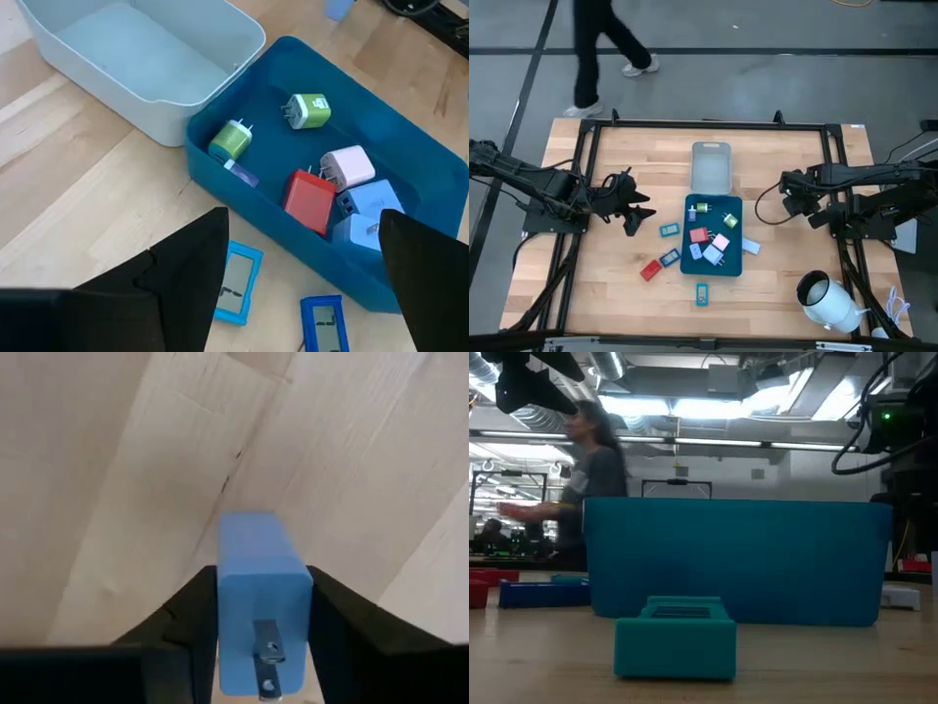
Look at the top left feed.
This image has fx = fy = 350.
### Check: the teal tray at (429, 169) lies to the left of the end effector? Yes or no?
no

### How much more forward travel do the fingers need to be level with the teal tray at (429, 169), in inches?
about 11.0 in

